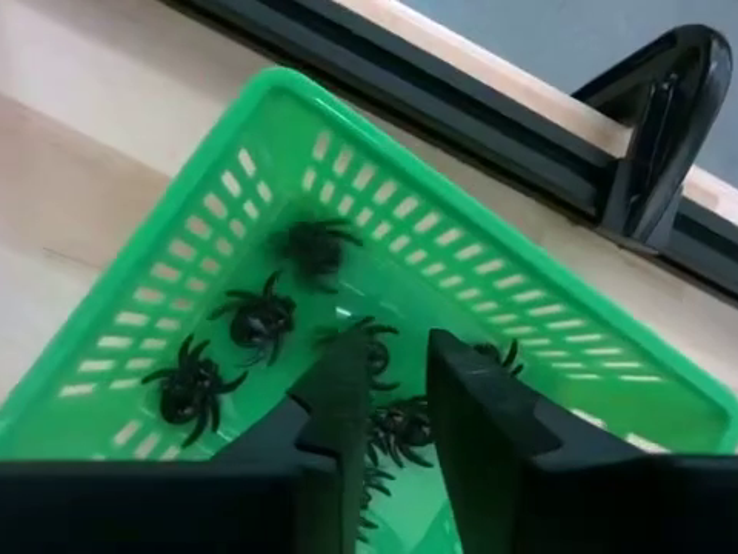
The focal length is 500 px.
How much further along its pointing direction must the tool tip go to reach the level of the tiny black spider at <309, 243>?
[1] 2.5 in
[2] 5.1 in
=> 1
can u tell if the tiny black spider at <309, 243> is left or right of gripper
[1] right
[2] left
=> 2
